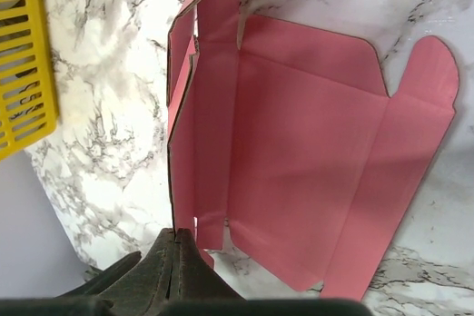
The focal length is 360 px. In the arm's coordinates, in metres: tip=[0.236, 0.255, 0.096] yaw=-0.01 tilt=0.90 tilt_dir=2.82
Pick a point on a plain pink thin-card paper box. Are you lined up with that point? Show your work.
Plain pink thin-card paper box: pixel (291, 143)
Going straight down, the gripper lands at: (296, 169)
Error right in the image ≈ -0.005 m
Error up in the image ≈ 0.014 m
Image right, in the arm's axes = (cos(yaw), sin(yaw)) = (cos(-0.01), sin(-0.01)) = (1.000, -0.010)
Image up, in the arm's axes = (-sin(yaw), cos(yaw)) = (0.010, 1.000)
Move = error right × image right + error up × image up = -0.005 × (1.000, -0.010) + 0.014 × (0.010, 1.000) = (-0.005, 0.014) m
Goal = tip + move = (0.236, 0.255) + (-0.005, 0.014) = (0.231, 0.269) m
Length of the move = √((-0.005)² + 0.014²) = 0.015 m
Lined up (within 0.02 m)? 0.015 < 0.02, so yes
